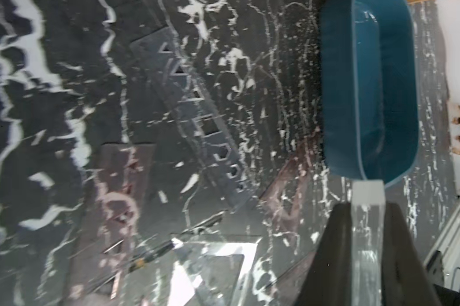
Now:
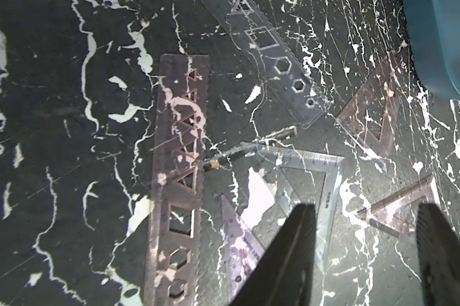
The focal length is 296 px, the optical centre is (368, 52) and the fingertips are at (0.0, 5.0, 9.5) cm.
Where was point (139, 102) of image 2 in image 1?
[65, 201]
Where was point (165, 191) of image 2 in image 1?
out of view
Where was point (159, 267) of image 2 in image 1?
out of view
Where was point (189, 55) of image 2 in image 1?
[133, 145]
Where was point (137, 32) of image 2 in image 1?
[77, 120]
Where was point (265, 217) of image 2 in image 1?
out of view
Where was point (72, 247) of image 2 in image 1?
out of view
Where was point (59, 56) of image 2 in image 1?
out of view
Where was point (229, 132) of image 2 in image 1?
[161, 225]
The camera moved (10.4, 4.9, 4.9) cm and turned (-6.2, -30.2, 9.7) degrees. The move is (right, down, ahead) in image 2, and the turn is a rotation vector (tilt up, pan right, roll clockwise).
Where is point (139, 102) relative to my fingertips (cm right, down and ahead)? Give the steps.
In image 1: (65, 201)
Lens distortion: small
Corrected for the turn = (65, 201) rotated by (6.2, 30.2, -9.7) degrees = (308, 154)
Parallax in x = 308 - 139 = 169 px
Pixels from centre = 308 - 368 = -60 px
Depth = (focal length * move right - pixels from centre * move ahead) / parallax = (296 * 10.4 - (-60) * 4.9) / 169 = (3078.4 - (-294)) / 169 = 3372.4 / 169 = 20.0 cm
Right of the camera: about -15.5 cm
Down from the camera: about 3.1 cm
From the fingertips = (right, down, depth) - fingertips = (-15.5, 3.1, 20.0) - (0.0, 5.0, 9.5) = (-15.5, -1.9, 10.5) cm
Between the fingers? no
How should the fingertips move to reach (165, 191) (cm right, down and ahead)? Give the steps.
In image 1: out of view, so can't triangulate
Estimated depth: about 20.2 cm
Right of the camera: about -13.9 cm
Down from the camera: about 8.9 cm
From the fingertips = (right, down, depth) - fingertips = (-13.9, 8.9, 20.2) - (0.0, 5.0, 9.5) = (-13.9, 3.9, 10.7) cm
Between the fingers? no
